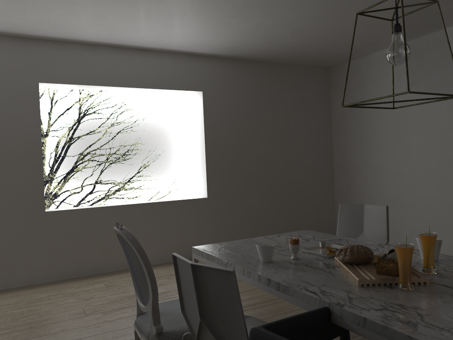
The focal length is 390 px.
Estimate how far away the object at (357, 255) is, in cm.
171.5
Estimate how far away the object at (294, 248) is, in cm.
192.7
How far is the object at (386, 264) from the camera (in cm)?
151.6
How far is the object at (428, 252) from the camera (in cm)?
159.0
